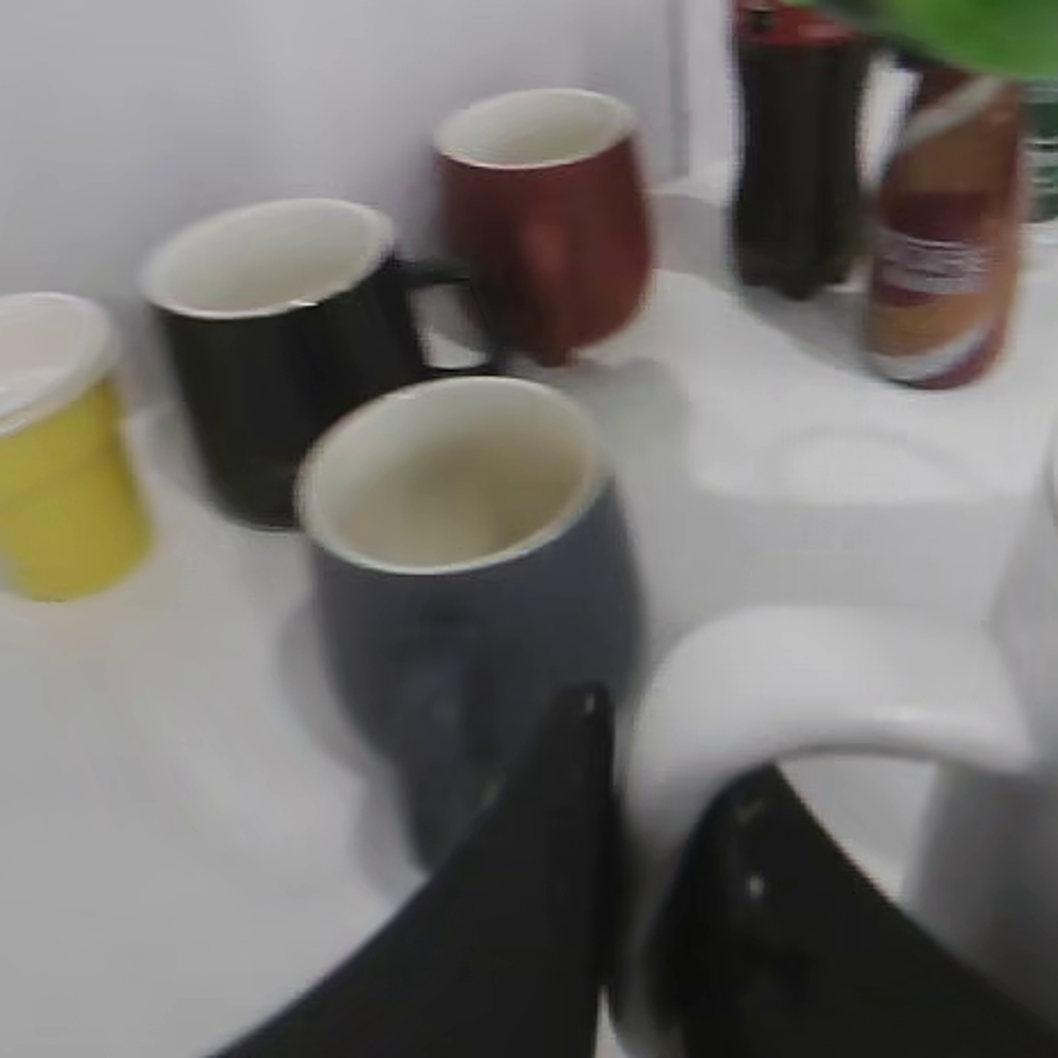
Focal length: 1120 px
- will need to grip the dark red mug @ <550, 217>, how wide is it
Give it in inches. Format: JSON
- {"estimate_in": 3.4}
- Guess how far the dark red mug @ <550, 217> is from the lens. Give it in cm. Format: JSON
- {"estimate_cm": 43.0}
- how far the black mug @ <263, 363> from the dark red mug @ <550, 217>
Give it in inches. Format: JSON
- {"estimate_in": 5.0}
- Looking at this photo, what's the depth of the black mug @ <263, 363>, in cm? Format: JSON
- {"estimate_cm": 36.2}
